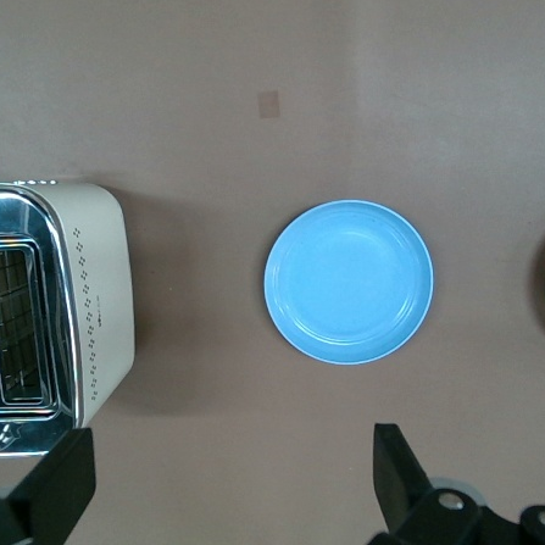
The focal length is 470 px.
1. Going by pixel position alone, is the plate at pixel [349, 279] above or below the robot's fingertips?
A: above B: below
A: above
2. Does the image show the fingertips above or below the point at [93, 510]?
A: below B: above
B: above
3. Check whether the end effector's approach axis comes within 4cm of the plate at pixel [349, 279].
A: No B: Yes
A: No
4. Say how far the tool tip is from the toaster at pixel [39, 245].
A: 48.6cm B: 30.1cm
B: 30.1cm
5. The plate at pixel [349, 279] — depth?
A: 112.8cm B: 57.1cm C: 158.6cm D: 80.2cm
B: 57.1cm
